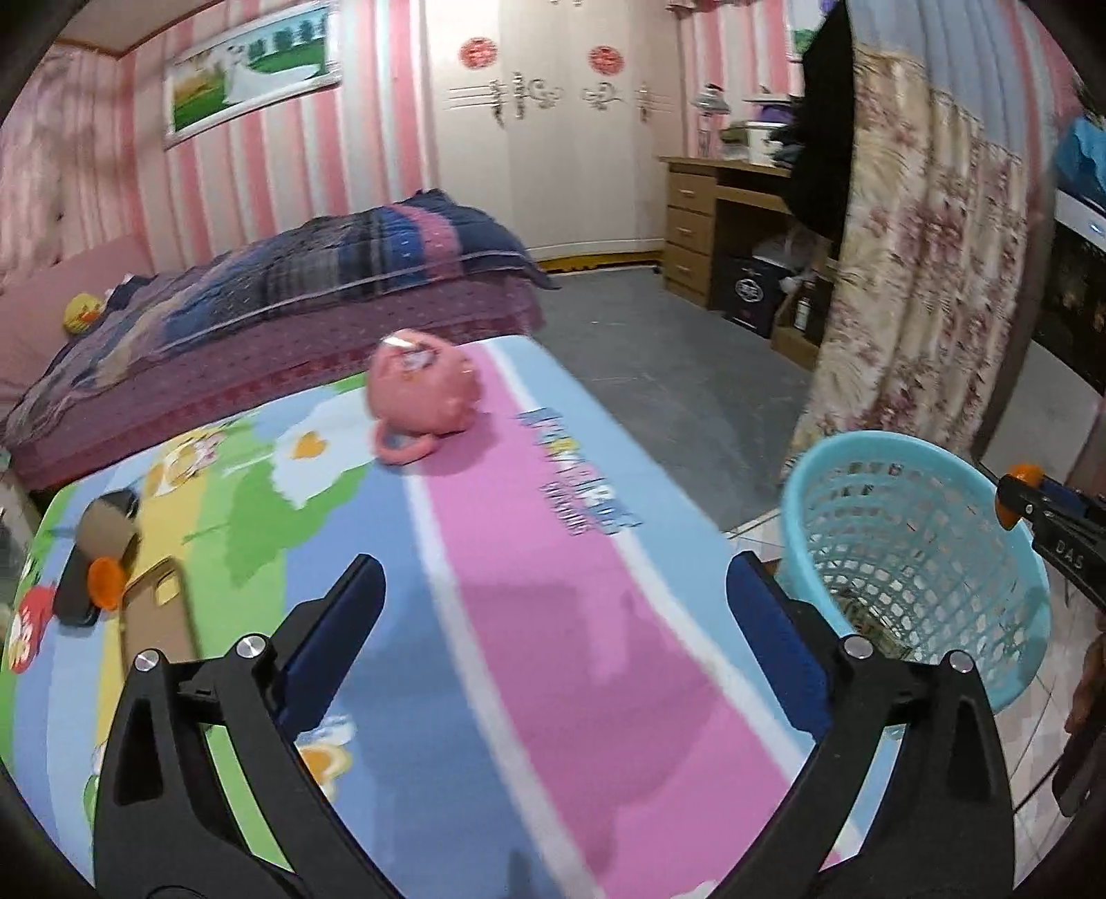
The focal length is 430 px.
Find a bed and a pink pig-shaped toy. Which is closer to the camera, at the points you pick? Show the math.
Bed: pixel (311, 276), depth ≈ 87.1 cm
Pink pig-shaped toy: pixel (422, 394), depth ≈ 29.4 cm
Compare the depths: 29.4 < 87.1
Closer to the camera: pink pig-shaped toy
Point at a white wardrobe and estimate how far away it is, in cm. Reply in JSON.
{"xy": [553, 139], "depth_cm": 199.2}
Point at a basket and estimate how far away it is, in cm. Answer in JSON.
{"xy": [816, 484], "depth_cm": 27.8}
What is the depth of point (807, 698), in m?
0.06
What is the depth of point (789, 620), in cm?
7.4
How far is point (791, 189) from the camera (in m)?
1.10
